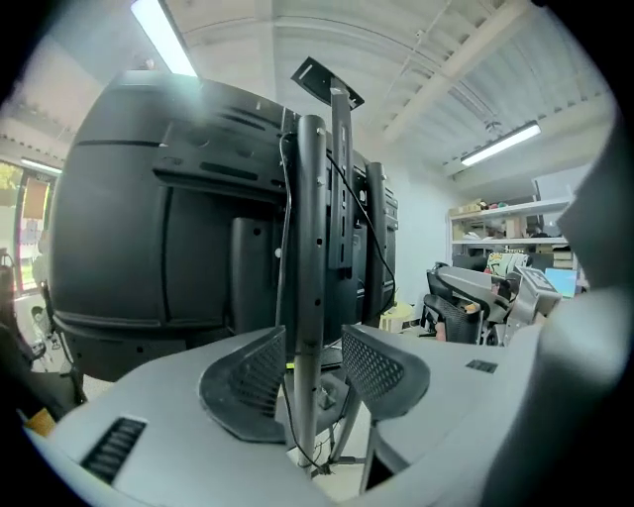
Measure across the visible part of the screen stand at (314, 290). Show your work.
Real size ≈ 4.1 cm
Endpoints: (297, 290), (324, 290)
Apparent size = 324 - 297 = 27 px
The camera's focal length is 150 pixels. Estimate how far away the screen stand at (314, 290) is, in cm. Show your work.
Depth = focal length * real size / apparent size = 150 * 4.1 / 27 = 22.8 cm
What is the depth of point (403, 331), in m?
2.018
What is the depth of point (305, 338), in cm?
22.0
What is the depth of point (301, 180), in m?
0.216
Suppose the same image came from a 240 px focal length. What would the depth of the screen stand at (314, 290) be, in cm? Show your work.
Depth = focal length * real size / apparent size = 240 * 4.1 / 27 = 36.4 cm
